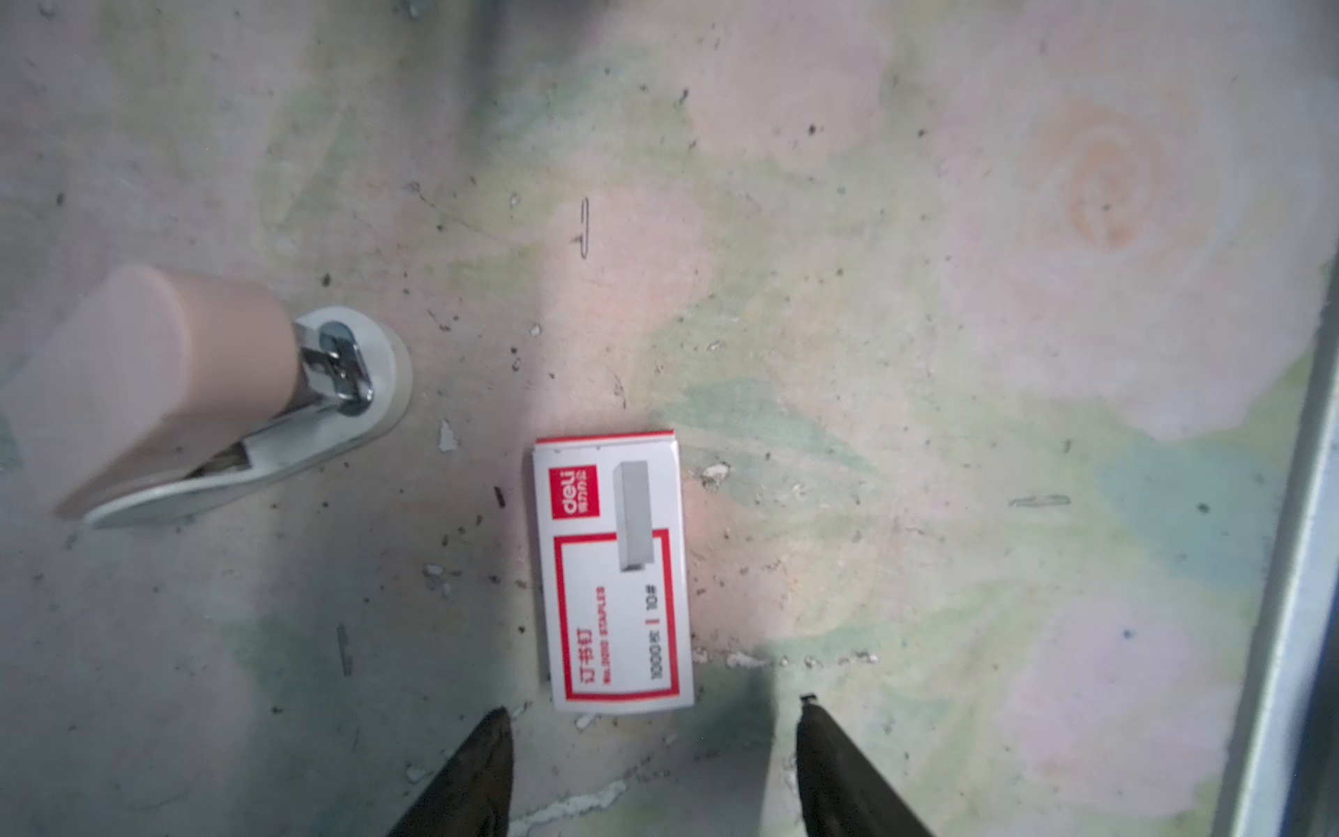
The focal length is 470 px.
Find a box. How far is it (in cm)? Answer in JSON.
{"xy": [607, 480], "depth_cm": 10.0}
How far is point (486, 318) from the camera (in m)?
0.109
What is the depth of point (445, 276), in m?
0.109
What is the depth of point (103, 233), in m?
0.114
